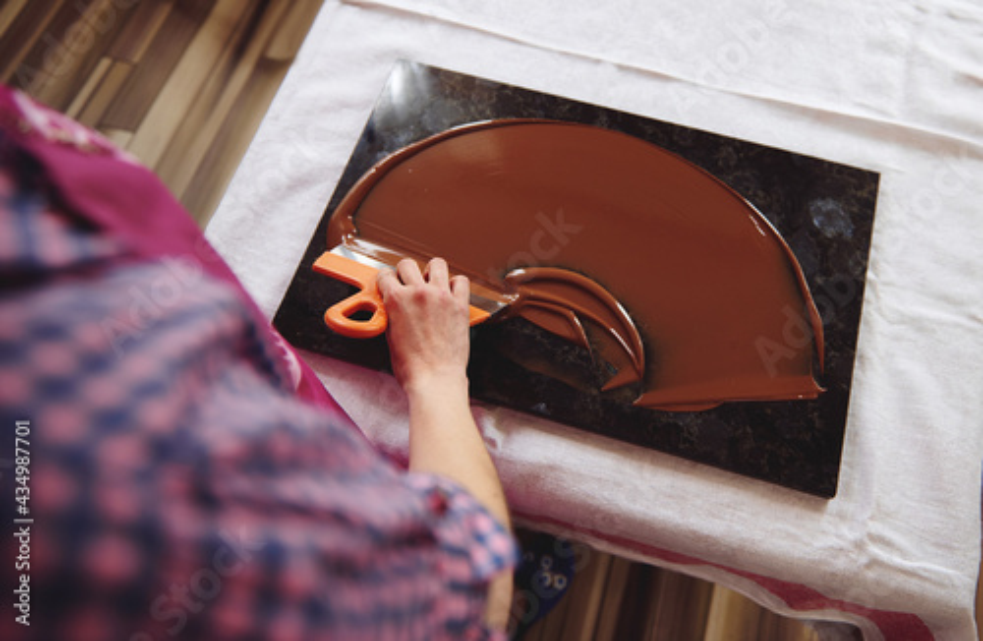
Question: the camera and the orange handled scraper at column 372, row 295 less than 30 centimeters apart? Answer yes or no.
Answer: no

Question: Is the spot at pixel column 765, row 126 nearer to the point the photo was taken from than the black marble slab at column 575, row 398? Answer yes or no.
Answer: no

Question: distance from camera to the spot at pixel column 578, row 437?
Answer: 58.9 centimeters

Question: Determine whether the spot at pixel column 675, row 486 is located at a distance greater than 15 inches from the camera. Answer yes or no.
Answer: yes

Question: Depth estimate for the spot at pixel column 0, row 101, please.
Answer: 35.0 centimeters

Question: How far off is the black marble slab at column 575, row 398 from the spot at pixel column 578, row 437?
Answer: 3.3 centimeters

